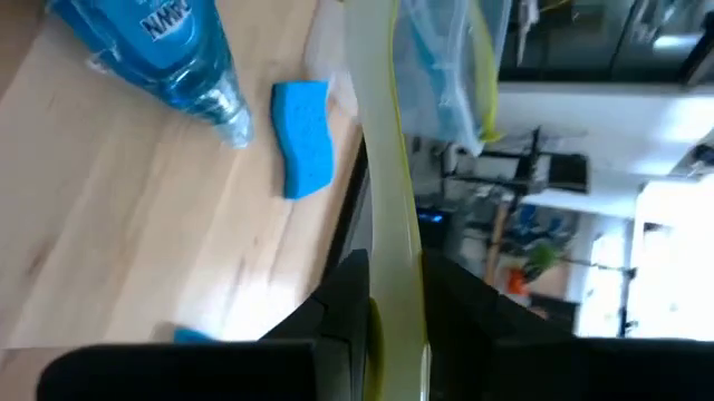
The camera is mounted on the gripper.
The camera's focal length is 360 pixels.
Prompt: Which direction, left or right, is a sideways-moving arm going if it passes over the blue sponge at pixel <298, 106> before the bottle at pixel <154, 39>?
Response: left

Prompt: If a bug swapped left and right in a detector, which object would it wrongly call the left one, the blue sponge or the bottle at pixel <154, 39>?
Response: the blue sponge

